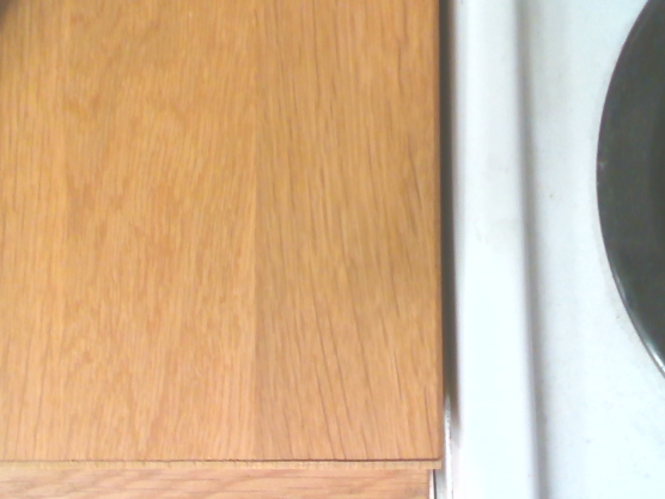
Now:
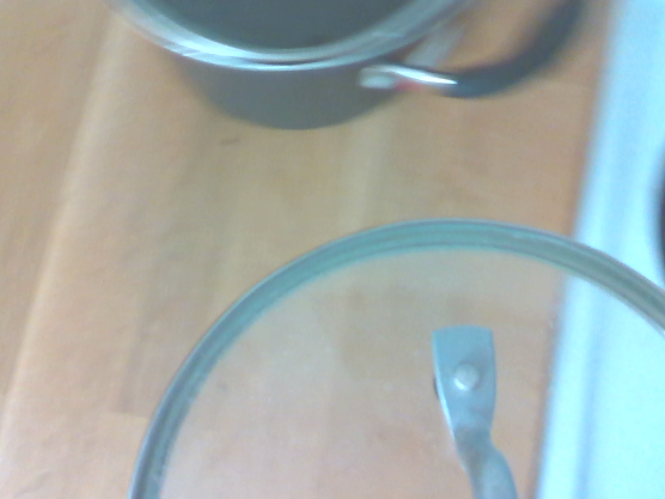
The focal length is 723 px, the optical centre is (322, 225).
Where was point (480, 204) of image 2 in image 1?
out of view
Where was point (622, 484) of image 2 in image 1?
out of view
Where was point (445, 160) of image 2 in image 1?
out of view
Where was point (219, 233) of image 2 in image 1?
out of view
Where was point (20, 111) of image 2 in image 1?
out of view
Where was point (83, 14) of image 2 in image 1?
out of view
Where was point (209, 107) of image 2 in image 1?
out of view
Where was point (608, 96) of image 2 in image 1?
out of view
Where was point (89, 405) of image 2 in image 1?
out of view
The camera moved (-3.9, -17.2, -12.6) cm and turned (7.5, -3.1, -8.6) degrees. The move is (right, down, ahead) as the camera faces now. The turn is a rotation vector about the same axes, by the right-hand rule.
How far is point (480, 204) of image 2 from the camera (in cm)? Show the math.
Same point in image 1: out of view, so can't triangulate
Estimated depth ~ 36.5 cm
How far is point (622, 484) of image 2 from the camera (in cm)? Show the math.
Same point in image 1: out of view, so can't triangulate
Estimated depth ~ 34.1 cm
